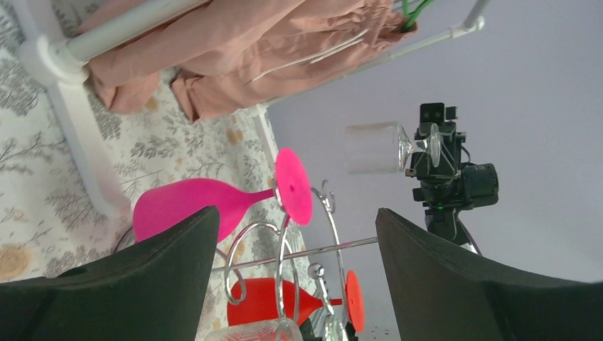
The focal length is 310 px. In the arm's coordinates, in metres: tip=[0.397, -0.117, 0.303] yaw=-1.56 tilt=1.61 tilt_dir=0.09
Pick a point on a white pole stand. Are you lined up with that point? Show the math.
White pole stand: at (57, 70)
Spot straight below the gripper: left of the image
Error right in the image ~ -0.084 m (measured in the arm's xy plane; from this camera angle, the point appears right of the landing spot)
Error up in the image ~ 0.215 m
Image right, in the arm's axes = (cos(yaw), sin(yaw)) = (cos(-1.56), sin(-1.56)) = (0.011, -1.000)
Image up, in the arm's axes = (-sin(yaw), cos(yaw)) = (1.000, 0.011)
Move = error right * image right + error up * image up = -0.084 * (0.011, -1.000) + 0.215 * (1.000, 0.011) = (0.214, 0.086) m
Target = tip + move = (0.397, -0.117) + (0.214, 0.086) = (0.611, -0.031) m
Length of the move = sqrt(0.214**2 + 0.086**2) = 0.231 m
Lined up (within 0.02 m)? 0.231 >= 0.02, so no
